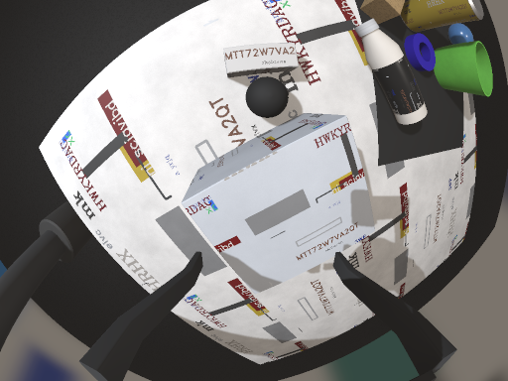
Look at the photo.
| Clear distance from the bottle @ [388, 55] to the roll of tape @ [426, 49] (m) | 0.048 m |
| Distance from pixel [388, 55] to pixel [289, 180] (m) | 0.190 m |
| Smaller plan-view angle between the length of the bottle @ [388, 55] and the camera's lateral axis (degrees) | 50 deg |
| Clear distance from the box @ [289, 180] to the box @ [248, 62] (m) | 0.051 m |
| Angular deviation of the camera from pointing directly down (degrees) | 23 deg |
